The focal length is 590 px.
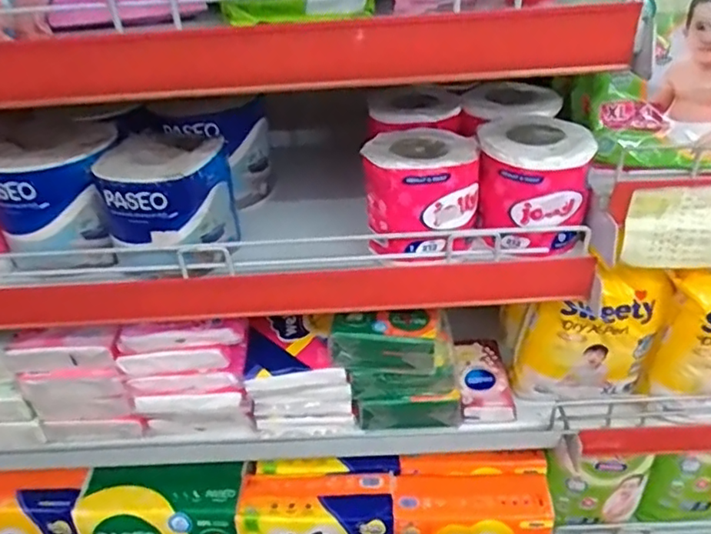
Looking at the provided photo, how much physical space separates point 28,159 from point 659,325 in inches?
22.61

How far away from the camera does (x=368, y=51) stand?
39.4cm

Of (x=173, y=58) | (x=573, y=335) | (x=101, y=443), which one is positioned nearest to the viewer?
(x=173, y=58)

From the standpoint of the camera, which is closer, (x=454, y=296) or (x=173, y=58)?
(x=173, y=58)

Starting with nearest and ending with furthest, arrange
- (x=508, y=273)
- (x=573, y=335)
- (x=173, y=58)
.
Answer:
(x=173, y=58) < (x=508, y=273) < (x=573, y=335)

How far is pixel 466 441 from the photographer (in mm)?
624

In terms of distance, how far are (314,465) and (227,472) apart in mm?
104

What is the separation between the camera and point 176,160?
48.8 cm

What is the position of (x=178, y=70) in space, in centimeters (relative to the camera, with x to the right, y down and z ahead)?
(-12.0, -13.4, 40.2)

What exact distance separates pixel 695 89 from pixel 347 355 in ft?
1.254

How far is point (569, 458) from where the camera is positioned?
2.011 feet

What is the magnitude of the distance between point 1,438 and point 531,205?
576 mm

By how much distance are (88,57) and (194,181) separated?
0.122 meters

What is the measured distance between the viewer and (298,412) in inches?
23.57

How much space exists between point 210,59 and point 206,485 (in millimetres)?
507

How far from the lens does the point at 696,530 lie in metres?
0.730

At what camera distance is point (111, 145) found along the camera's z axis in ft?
1.692

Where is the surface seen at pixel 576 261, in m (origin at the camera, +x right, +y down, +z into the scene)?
(0.188, -0.005, 0.500)

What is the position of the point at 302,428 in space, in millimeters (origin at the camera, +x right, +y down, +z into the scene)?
(-55, 166, 608)

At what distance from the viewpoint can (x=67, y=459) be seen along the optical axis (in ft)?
2.075

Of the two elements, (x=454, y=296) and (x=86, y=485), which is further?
(x=86, y=485)

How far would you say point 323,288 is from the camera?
504 millimetres
